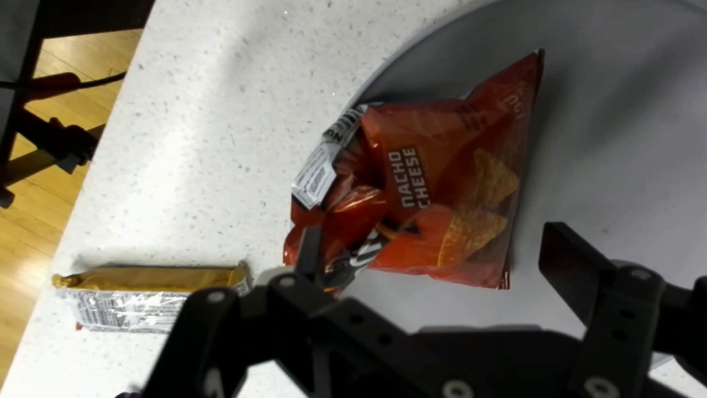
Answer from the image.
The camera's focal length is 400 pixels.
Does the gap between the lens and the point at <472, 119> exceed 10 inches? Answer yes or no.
No
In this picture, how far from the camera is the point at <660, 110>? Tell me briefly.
The point at <660, 110> has a depth from the camera of 8.2 inches.
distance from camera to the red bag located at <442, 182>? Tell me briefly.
In camera coordinates, the red bag located at <442, 182> has a depth of 6.3 inches.
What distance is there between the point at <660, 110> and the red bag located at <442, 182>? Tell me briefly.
The point at <660, 110> and the red bag located at <442, 182> are 5.5 inches apart.
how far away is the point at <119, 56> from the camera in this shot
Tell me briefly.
The z-distance from the camera to the point at <119, 56> is 41.7 inches.
